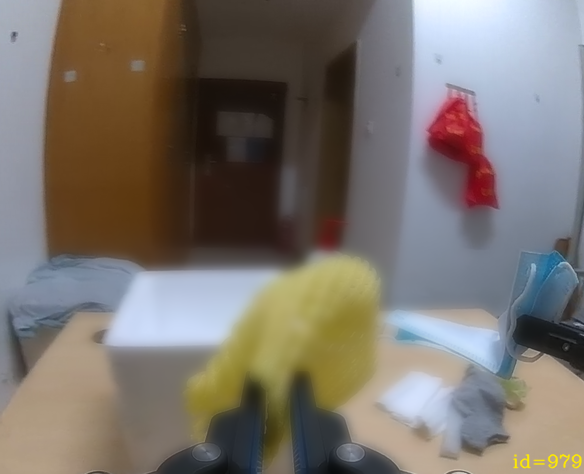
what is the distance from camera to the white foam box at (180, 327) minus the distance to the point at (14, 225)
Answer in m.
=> -0.83 m
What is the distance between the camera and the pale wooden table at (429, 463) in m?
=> 0.32 m
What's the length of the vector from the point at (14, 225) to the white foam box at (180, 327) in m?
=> 1.37 m
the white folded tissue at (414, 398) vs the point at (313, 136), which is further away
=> The point at (313, 136)
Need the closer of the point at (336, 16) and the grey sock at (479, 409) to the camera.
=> The grey sock at (479, 409)
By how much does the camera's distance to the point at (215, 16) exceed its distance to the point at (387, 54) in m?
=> 1.17 m
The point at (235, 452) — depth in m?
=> 0.07 m
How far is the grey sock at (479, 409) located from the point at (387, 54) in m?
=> 2.10 m
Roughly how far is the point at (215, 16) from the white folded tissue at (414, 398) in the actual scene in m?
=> 3.79 m
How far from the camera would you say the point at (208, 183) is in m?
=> 4.17 m
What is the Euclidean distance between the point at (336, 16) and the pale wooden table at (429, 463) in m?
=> 3.40 m
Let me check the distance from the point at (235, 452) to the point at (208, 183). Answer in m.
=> 4.26 m
